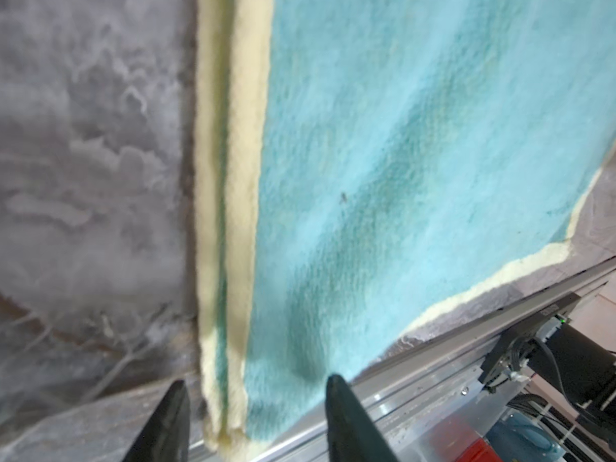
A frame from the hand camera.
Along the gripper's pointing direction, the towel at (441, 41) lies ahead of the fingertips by 0.023 m.
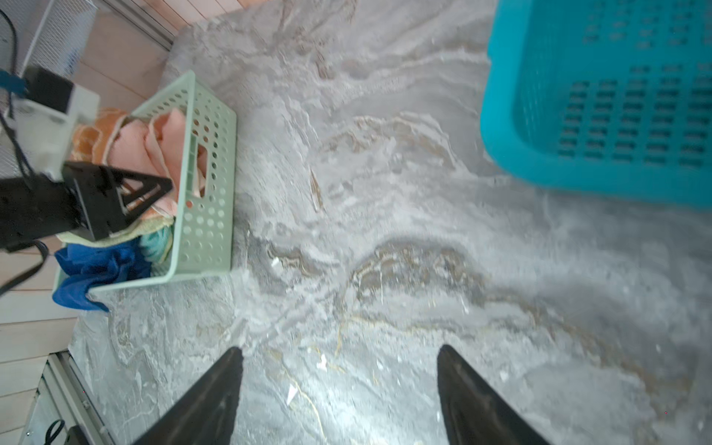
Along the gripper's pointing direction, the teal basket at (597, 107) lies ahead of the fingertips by 0.134 m.
